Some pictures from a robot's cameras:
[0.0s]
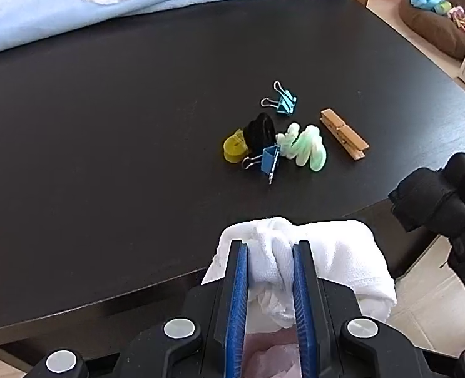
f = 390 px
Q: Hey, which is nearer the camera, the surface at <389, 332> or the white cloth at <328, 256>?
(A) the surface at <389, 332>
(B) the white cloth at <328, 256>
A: (A) the surface at <389, 332>
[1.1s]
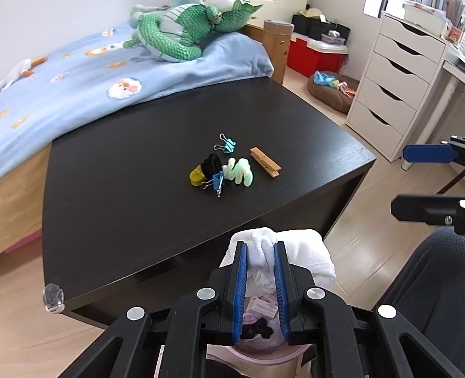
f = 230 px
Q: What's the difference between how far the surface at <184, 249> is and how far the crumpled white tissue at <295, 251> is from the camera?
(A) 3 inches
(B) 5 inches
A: (B) 5 inches
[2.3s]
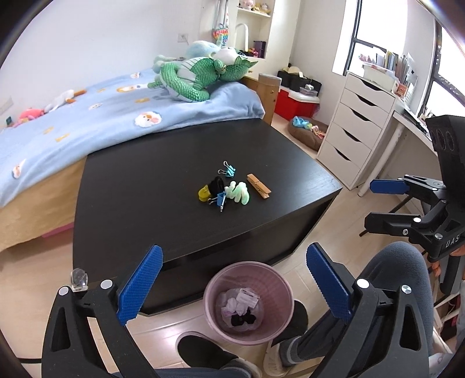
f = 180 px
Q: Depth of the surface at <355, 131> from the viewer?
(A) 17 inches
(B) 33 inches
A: (B) 33 inches
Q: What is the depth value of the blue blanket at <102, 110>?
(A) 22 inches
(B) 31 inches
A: (A) 22 inches
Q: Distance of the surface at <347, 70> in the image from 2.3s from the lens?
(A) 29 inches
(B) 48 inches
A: (B) 48 inches
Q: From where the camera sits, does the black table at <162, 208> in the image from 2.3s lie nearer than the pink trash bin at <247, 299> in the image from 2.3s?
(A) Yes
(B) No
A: (A) Yes
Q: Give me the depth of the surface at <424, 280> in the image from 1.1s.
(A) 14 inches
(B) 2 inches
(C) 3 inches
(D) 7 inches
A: (D) 7 inches
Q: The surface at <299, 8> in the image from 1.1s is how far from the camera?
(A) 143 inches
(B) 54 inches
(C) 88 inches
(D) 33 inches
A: (B) 54 inches
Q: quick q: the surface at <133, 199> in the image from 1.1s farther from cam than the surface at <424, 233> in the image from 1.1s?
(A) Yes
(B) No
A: (B) No
